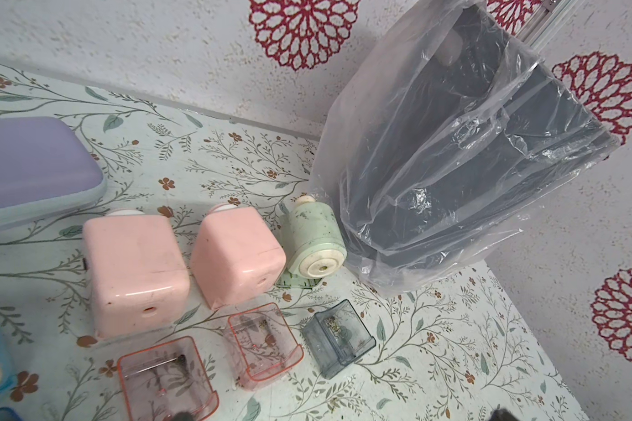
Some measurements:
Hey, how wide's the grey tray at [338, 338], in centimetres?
7.0 centimetres

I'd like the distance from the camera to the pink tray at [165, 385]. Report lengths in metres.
0.234 metres

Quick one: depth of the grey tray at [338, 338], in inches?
13.0 inches

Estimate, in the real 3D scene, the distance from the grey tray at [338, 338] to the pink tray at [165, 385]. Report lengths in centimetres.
16.1 centimetres

